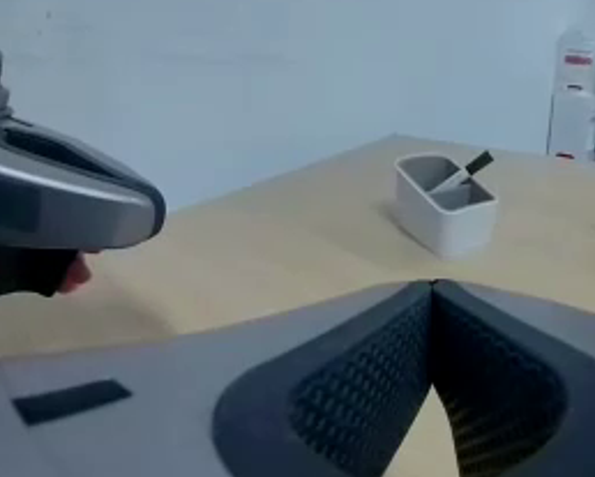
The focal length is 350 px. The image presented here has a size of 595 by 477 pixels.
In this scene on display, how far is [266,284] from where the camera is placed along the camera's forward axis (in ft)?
1.283

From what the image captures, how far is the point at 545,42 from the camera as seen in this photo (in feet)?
5.125

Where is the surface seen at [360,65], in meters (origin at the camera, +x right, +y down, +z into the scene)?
(0.155, -0.474, 0.887)

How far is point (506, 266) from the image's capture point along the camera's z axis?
361 millimetres

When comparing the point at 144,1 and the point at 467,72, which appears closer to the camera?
the point at 144,1

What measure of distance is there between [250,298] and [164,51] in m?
0.523

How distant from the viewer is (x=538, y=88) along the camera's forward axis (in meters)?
1.669

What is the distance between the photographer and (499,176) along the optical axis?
2.014 ft

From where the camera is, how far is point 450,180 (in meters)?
0.431

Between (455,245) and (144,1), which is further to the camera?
(144,1)

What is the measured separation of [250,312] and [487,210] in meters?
0.282

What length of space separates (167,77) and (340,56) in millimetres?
441

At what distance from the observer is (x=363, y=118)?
96.7 cm

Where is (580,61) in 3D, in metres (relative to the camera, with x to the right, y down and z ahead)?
(1.907, -1.129, 1.635)

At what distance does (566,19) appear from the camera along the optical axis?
5.485 ft

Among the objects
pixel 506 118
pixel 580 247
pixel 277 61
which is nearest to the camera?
pixel 580 247

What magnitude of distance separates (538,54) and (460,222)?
79.07 inches

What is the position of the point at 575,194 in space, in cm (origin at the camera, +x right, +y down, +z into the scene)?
(48.1, -4.5, 49.2)

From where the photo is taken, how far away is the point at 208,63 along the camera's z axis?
68.5 cm

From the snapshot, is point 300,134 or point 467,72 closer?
point 300,134

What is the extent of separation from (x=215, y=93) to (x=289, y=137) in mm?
215

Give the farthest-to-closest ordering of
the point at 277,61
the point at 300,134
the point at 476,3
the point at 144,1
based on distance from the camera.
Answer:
1. the point at 476,3
2. the point at 300,134
3. the point at 277,61
4. the point at 144,1

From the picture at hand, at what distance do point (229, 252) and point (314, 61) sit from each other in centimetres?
58.2
